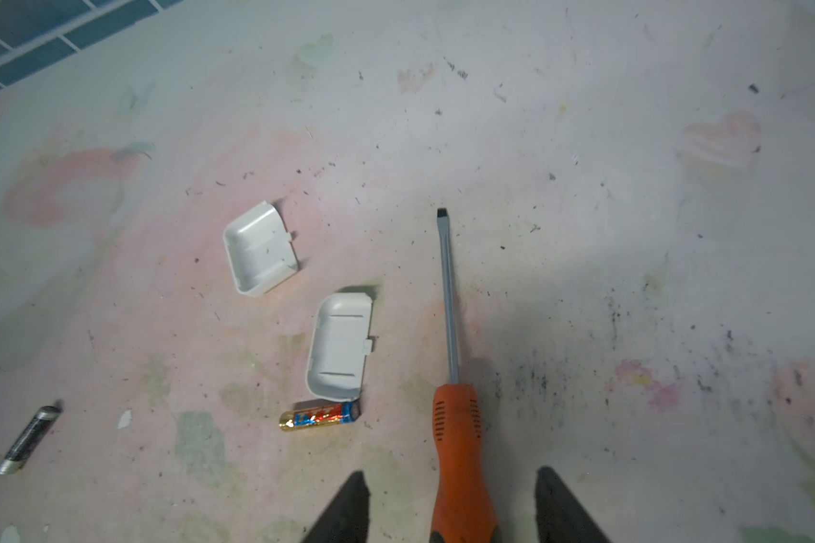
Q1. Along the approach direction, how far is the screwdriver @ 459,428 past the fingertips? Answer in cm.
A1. about 4.4 centimeters

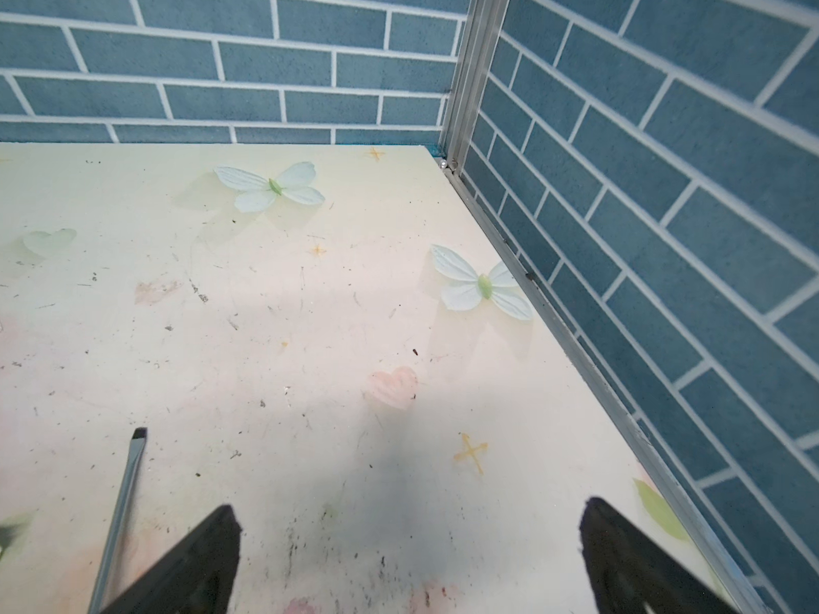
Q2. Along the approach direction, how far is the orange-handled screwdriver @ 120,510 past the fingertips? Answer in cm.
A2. about 5.7 centimeters

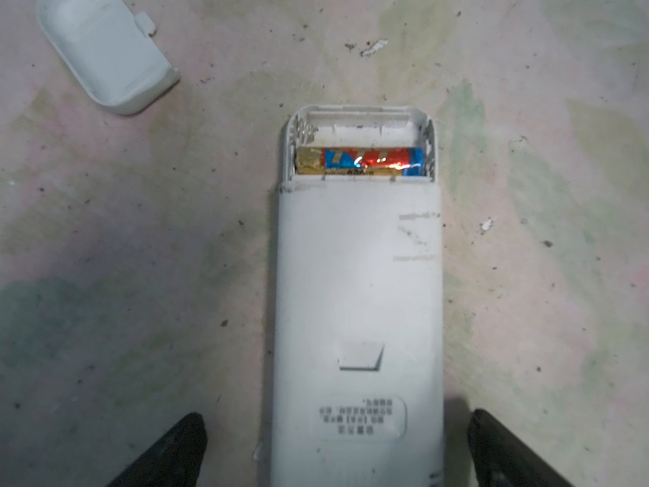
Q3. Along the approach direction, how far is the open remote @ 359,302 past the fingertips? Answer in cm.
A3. about 1.0 centimeters

